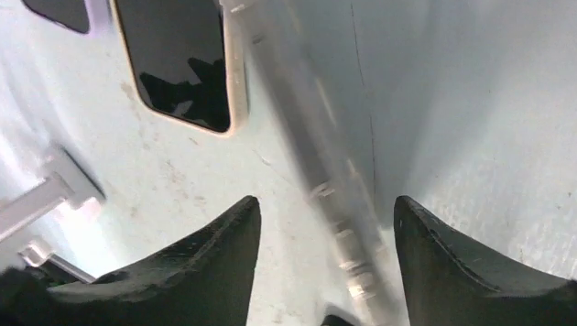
The difference in camera distance, the point at x=366, y=140 minus the point at x=404, y=259, is 1.9 in.
The estimated depth of the point at x=36, y=108 from the camera is 13.7 in.
Along the camera's viewing axis, the point at x=576, y=309 is 1.6 in out.
The vector from the point at x=404, y=259 to the point at x=366, y=140 has a length of 2.5 in.
The point at x=223, y=201 sits 10.3 in from the camera.
The segment joining the point at x=152, y=11 and the point at x=223, y=201 has a length of 4.8 in.
Seen from the camera, of the point at x=412, y=123 and the point at x=152, y=11 the further one is the point at x=152, y=11.
